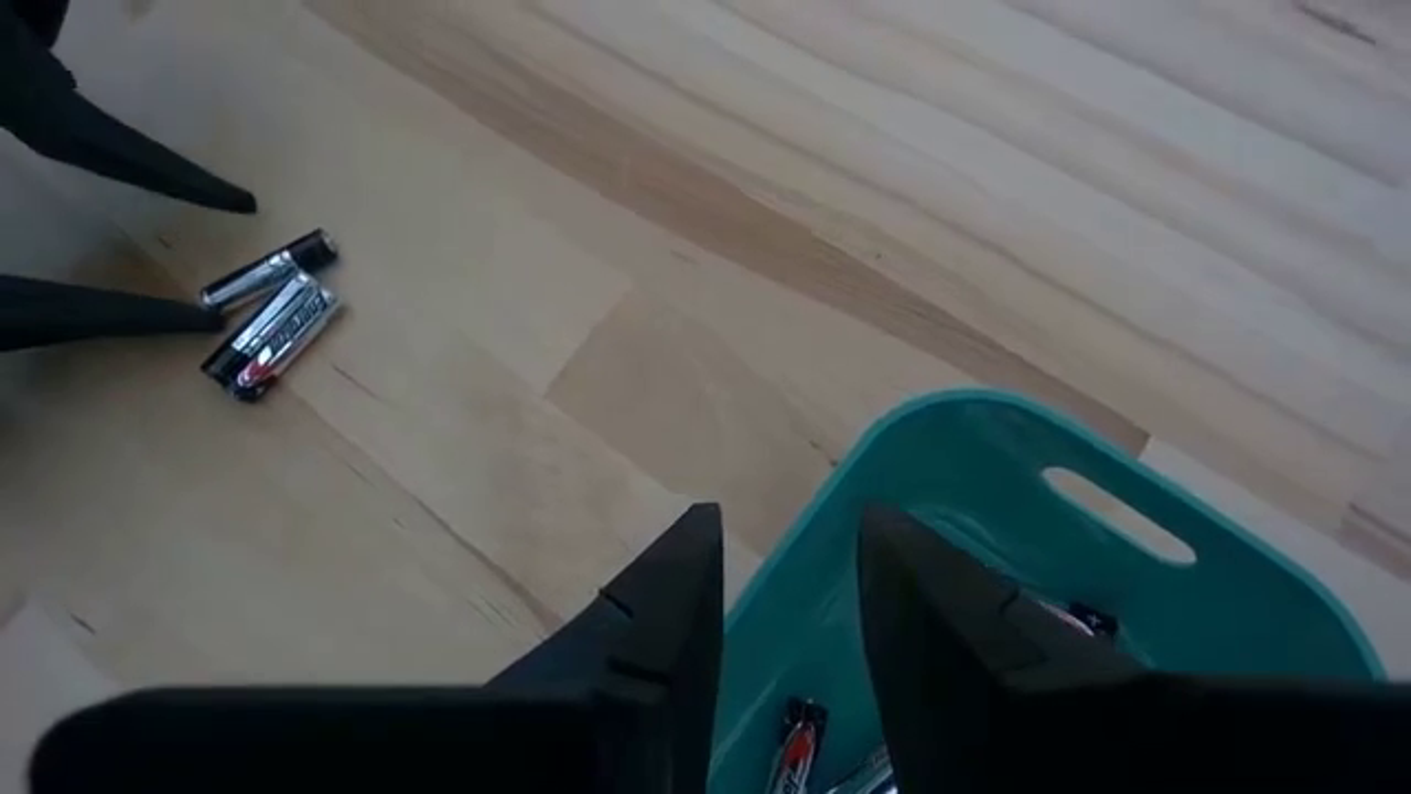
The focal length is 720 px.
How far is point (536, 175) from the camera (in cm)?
24.7
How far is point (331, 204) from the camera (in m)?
0.252
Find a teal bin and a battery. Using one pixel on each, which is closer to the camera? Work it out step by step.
Teal bin: at (1226, 614), depth ≈ 14.7 cm
Battery: at (261, 345), depth ≈ 22.6 cm
Comparison: 14.7 < 22.6
Closer: teal bin
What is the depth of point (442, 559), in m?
0.207
